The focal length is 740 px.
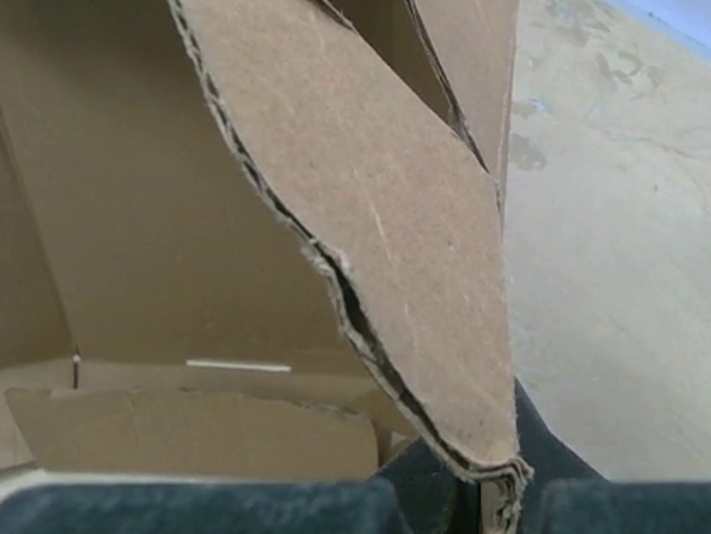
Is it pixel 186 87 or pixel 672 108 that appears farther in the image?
pixel 672 108

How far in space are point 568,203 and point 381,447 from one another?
213 millimetres

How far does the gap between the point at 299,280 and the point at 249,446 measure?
0.285 ft

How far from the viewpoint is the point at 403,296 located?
0.279 ft

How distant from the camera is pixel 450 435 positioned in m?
0.081

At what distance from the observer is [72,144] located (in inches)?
14.72

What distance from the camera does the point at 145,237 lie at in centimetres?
40.3

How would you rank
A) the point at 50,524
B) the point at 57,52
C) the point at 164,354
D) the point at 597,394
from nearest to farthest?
1. the point at 50,524
2. the point at 57,52
3. the point at 597,394
4. the point at 164,354

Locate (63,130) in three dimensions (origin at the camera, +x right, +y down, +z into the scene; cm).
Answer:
(-13.2, -6.4, 37.0)

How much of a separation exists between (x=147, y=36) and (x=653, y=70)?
39.4cm

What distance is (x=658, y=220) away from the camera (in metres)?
0.473

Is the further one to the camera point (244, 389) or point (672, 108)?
point (672, 108)

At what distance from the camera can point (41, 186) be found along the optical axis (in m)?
0.390

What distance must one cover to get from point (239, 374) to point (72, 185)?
134 mm

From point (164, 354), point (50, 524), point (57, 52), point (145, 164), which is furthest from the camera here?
point (164, 354)

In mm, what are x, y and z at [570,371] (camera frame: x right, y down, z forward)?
(125, 61, 420)

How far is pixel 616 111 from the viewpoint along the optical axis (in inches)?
20.97

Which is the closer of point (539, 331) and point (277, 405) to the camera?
point (277, 405)

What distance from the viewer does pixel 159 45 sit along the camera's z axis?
34.0 centimetres

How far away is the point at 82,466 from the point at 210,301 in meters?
0.104

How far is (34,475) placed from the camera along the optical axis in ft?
1.393

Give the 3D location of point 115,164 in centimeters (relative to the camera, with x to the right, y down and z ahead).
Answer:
(-11.2, -4.9, 37.8)

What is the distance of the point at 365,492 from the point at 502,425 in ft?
0.170
